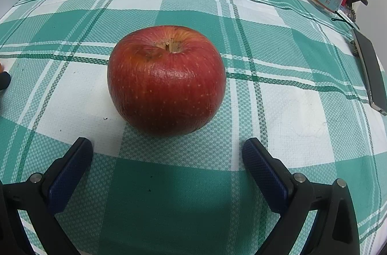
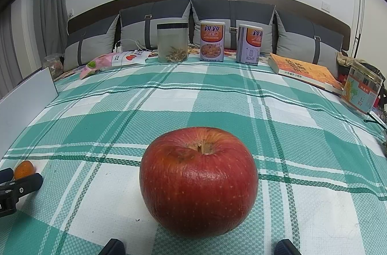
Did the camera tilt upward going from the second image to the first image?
no
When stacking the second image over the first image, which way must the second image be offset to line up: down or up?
up
